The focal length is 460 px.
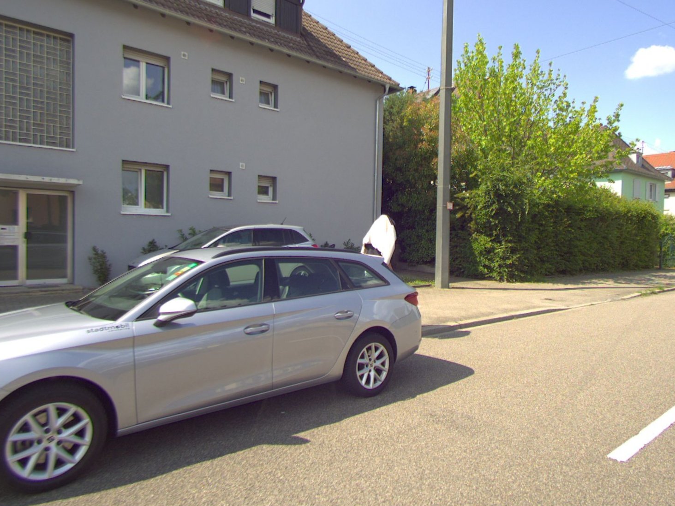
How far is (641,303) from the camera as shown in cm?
1136

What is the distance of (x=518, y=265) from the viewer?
16329 millimetres

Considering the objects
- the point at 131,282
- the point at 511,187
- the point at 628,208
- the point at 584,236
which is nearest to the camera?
the point at 131,282

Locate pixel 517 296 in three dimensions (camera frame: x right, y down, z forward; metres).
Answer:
(5.01, 1.15, 12.49)

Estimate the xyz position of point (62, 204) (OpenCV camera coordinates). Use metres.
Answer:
(-6.50, -1.11, 11.17)

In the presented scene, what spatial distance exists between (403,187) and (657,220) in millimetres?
15381

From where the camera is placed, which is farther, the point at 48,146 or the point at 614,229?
the point at 614,229

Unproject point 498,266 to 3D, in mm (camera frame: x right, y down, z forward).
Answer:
(5797, 462, 16248)

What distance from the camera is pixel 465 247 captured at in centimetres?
1706

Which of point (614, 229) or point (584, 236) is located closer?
point (584, 236)

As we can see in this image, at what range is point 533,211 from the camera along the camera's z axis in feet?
53.3

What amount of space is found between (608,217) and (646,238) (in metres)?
4.17

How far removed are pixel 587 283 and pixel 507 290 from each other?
170 inches

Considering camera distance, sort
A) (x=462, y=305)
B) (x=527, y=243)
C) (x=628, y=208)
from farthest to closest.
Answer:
(x=628, y=208), (x=527, y=243), (x=462, y=305)

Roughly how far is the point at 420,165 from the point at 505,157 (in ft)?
13.1

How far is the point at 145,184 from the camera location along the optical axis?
40.1 ft

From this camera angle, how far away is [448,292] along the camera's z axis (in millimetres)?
12153

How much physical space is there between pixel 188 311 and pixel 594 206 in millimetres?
19325

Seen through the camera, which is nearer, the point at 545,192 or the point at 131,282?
the point at 131,282

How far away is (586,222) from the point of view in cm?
1937

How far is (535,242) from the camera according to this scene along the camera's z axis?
16.9m

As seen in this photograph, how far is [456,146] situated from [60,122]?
475 inches

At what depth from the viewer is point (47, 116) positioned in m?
10.9
